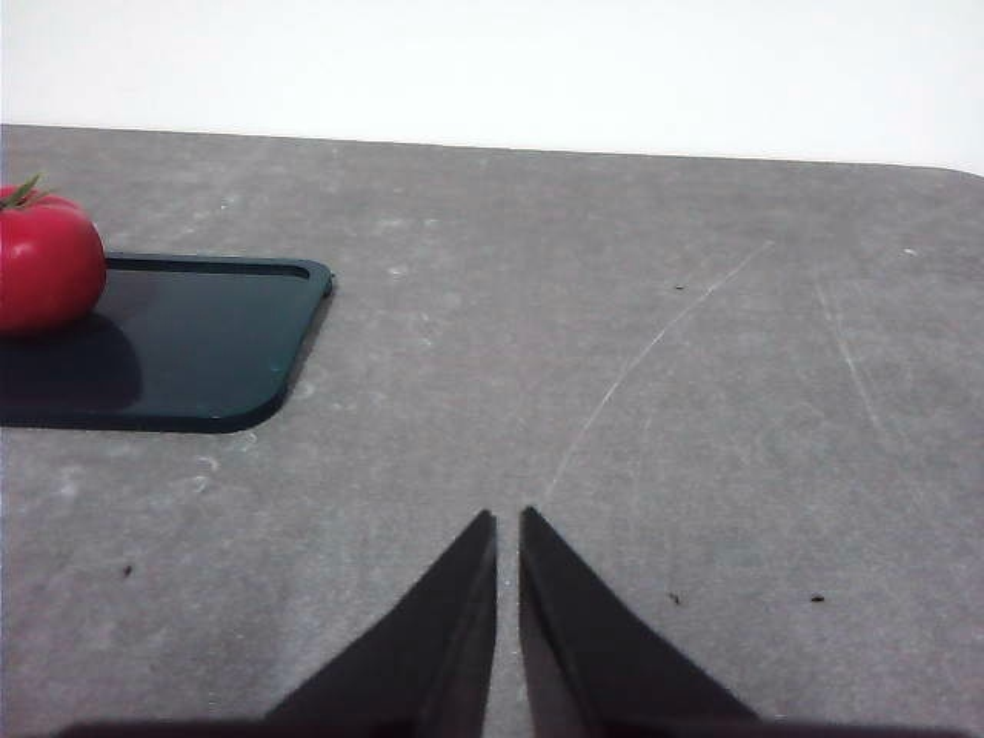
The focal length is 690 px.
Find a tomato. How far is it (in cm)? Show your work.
Pixel: (53, 262)
Edge pixels: (53, 196), (53, 328)
Apparent size = 328 − 196 = 132 px
True size ≈ 6.7 cm
Distance = focal length × true size / apparent size = 690 × 6.7 / 132 = 35.0 cm
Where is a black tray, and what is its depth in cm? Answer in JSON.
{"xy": [189, 342], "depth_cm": 36.7}
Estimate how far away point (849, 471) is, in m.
0.316
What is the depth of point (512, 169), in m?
0.644
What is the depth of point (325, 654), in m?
0.227
